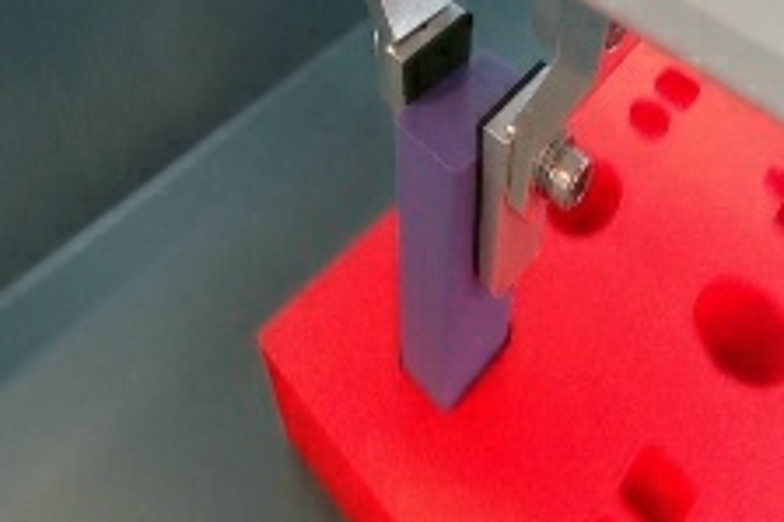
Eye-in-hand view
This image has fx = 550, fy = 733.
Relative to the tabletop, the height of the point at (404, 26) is 12.5 cm.
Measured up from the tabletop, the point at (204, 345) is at 0.0 cm.
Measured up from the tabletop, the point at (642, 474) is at 4.0 cm.
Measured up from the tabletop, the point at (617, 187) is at 4.7 cm.
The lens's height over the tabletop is 19.6 cm.
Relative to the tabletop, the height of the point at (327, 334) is 4.8 cm.
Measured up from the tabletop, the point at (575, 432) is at 4.9 cm.
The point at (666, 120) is 4.7 cm above the tabletop.
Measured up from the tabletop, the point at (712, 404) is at 4.9 cm.
